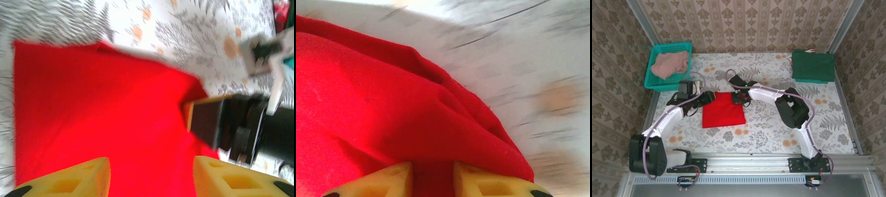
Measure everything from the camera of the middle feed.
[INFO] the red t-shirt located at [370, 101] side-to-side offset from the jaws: 28 millimeters to the left
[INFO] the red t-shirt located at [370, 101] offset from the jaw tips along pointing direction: 8 millimeters
